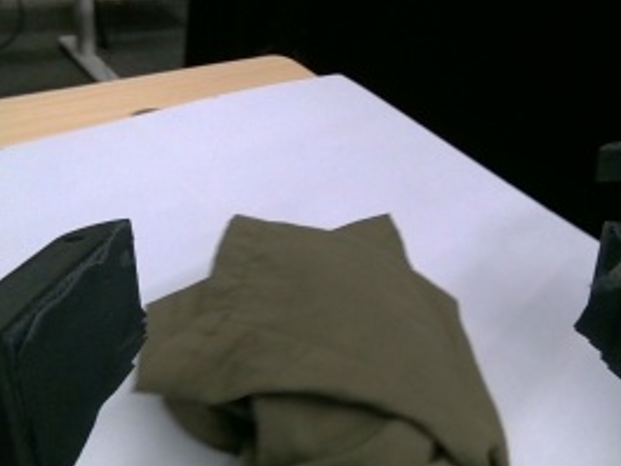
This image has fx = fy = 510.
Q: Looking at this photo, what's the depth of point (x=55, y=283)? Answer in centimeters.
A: 7.4 centimeters
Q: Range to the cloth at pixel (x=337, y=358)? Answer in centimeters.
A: 20.5 centimeters
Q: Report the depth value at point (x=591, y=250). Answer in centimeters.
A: 46.8 centimeters
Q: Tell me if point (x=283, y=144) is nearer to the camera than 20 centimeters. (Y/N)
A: N
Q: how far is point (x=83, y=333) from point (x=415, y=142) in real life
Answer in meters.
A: 0.502 meters
